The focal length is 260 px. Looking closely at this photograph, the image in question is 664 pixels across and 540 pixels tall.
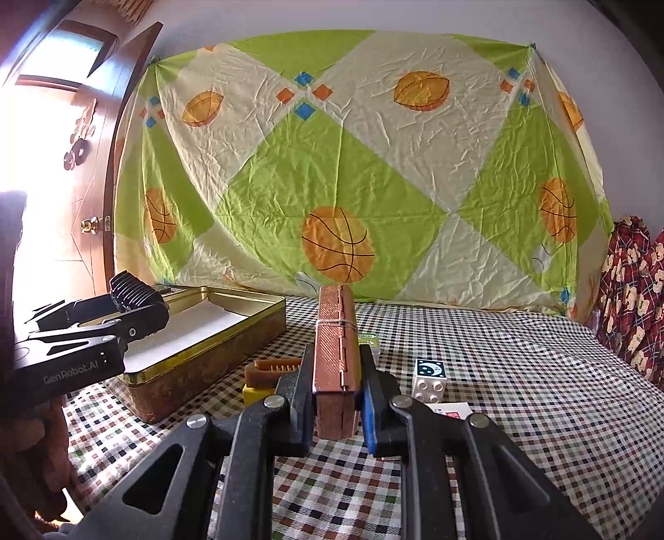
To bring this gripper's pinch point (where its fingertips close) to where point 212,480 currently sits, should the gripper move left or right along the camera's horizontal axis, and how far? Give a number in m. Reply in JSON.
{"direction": "left", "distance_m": 0.037}

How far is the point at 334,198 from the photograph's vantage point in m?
0.503

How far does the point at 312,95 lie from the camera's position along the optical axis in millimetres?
461

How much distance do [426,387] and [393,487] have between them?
107mm

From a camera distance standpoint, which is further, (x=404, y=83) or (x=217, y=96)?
(x=217, y=96)

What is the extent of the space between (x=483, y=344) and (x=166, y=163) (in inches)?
34.09

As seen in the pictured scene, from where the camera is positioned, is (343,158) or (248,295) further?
(343,158)

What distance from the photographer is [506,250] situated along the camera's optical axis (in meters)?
0.462

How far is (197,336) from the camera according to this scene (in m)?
0.335

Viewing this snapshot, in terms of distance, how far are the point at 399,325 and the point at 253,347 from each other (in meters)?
0.256

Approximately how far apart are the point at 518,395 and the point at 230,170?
0.674 m

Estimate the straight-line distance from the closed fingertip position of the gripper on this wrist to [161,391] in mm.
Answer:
166

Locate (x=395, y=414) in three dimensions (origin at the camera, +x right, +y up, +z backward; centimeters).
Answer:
(2.0, -4.2, -7.3)

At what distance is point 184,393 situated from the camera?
0.642ft

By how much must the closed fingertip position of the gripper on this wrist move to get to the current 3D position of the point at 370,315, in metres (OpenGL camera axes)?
(0.067, -0.020, -0.353)

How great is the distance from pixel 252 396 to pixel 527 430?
25.3cm

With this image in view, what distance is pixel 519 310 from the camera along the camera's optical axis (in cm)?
47.8

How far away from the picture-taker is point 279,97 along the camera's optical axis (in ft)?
1.544

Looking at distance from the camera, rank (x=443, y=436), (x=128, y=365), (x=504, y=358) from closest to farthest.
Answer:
1. (x=443, y=436)
2. (x=128, y=365)
3. (x=504, y=358)

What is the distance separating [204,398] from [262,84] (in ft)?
2.182

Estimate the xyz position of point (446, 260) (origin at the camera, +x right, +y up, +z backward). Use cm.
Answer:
(23.1, 5.3, -49.3)

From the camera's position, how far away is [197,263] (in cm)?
60.1

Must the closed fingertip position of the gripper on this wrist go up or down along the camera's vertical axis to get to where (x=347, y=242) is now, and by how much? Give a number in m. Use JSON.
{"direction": "up", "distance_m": 0.126}

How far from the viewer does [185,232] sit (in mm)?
582

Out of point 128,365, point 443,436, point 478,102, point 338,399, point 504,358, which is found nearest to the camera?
point 443,436

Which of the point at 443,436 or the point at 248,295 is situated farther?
the point at 248,295

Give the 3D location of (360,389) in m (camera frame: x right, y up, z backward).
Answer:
(0.009, -0.037, -0.087)
